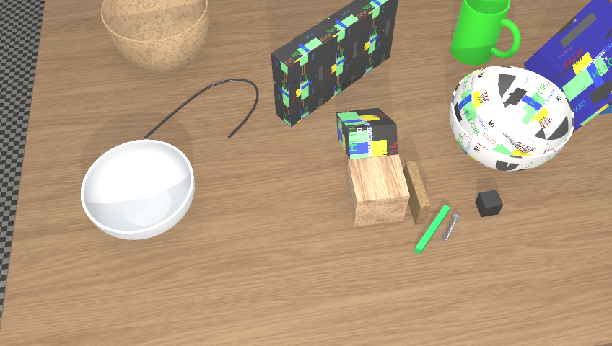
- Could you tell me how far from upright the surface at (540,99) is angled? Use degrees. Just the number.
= 20
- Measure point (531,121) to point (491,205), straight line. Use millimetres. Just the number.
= 156
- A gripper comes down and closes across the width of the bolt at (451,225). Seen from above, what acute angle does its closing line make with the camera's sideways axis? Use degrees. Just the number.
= 30
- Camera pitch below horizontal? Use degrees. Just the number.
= 56
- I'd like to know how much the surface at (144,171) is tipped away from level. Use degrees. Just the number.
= 37
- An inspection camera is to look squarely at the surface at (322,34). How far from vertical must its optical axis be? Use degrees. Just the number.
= 0
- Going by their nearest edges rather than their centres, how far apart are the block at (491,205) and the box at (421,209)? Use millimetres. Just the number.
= 73
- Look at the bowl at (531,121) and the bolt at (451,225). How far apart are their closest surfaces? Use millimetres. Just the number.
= 73
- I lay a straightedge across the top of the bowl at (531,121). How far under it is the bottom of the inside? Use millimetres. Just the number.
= 71
